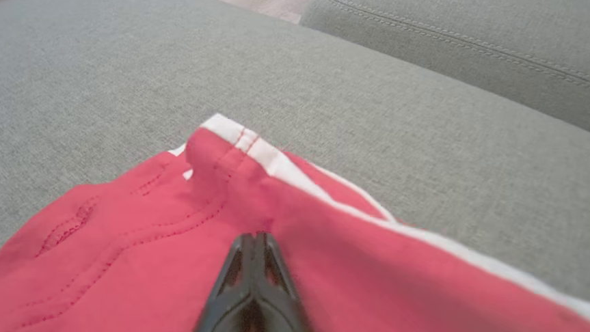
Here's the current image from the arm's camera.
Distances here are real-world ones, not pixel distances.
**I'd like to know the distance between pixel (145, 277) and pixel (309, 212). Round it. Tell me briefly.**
Straight-line distance, pixel (145, 277) to pixel (309, 212): 2 inches.

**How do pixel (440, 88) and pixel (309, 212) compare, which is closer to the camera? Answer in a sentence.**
Between pixel (440, 88) and pixel (309, 212), the one closer to the camera is pixel (309, 212).

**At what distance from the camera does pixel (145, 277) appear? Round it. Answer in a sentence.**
Pixel (145, 277) has a depth from the camera of 4 inches.

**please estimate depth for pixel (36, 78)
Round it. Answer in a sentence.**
Relative to the camera, pixel (36, 78) sits at a depth of 8 inches.

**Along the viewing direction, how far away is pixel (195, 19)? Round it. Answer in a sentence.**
Pixel (195, 19) has a depth from the camera of 11 inches.

